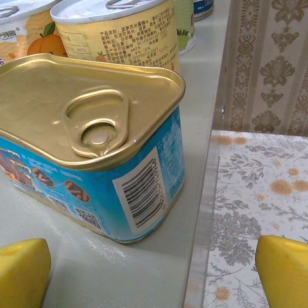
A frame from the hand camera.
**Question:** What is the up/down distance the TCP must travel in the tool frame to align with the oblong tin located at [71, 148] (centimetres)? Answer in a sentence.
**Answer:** For the arm to point straight at the oblong tin located at [71, 148], its up/down shift in the gripper's own frame is 4.3 centimetres up.

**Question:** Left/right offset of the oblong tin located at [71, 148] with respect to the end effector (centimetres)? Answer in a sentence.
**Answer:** The TCP must translate sideways to align with the oblong tin located at [71, 148], by 2.3 centimetres left.

